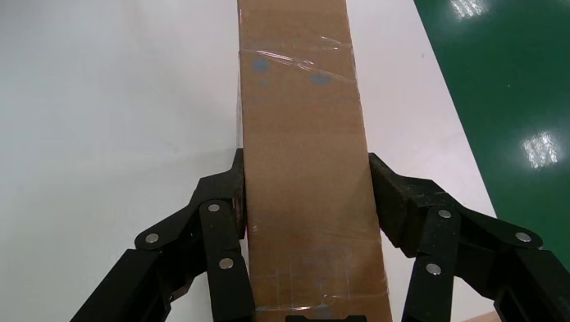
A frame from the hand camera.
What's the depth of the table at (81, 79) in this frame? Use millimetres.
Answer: About 371 millimetres.
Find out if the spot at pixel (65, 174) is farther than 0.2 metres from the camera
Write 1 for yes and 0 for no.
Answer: 1
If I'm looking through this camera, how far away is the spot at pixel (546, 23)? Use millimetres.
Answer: Around 1367 millimetres.
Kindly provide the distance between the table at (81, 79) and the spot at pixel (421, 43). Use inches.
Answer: Around 15.7 inches.
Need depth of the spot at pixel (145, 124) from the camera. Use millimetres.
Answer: Depth: 368 millimetres.
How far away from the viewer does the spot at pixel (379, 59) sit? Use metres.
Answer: 0.436 metres from the camera.
